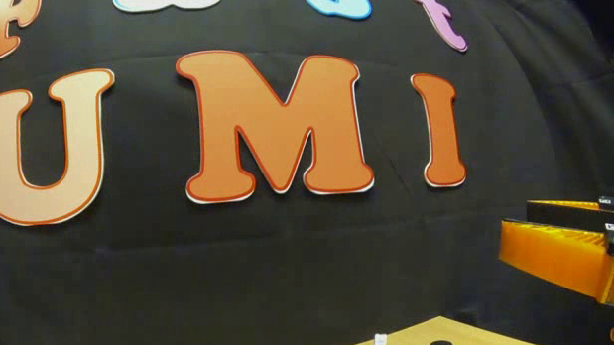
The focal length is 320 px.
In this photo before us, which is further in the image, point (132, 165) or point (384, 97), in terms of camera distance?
point (384, 97)

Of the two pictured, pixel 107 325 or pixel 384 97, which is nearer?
pixel 107 325

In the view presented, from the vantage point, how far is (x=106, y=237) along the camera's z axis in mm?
423

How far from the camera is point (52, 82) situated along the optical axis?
402 mm

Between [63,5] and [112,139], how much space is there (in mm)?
364

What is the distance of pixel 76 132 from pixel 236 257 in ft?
1.204

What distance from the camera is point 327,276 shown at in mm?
585

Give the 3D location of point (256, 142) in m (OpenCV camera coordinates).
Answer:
(-0.082, -0.058, 0.527)

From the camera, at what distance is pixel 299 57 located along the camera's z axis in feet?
1.918

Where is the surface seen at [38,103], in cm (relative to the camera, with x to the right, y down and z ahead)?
(-43.3, -16.5, 39.0)

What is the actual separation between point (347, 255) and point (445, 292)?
1.203ft

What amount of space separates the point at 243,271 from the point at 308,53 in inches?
19.06

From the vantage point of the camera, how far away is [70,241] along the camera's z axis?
1.298ft

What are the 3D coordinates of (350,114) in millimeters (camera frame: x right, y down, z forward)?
(91, -128, 612)

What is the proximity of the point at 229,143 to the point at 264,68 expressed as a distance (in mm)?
175

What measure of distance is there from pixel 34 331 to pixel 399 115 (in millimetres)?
896

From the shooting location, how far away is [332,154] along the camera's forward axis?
1.919 feet

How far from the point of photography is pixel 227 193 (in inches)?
19.64

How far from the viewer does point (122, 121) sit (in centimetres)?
45.2

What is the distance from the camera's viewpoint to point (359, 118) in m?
0.630
